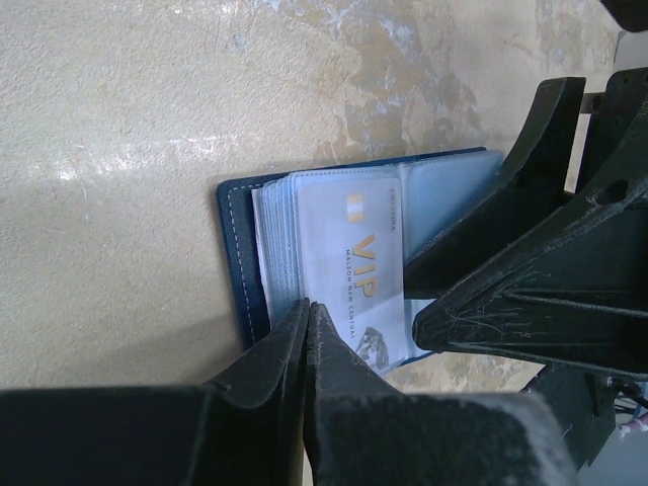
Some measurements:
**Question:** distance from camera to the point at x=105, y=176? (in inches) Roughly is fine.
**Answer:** I'd say 5 inches.

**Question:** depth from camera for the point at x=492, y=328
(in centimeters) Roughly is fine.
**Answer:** It's roughly 14 centimeters from the lens.

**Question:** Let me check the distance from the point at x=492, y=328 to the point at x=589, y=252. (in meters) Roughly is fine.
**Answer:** Approximately 0.04 meters.

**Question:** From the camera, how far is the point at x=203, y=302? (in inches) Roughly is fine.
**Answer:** Roughly 5 inches.

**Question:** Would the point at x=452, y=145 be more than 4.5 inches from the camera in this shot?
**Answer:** Yes.

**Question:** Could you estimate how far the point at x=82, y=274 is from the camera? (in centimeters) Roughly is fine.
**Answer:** Roughly 12 centimeters from the viewpoint.

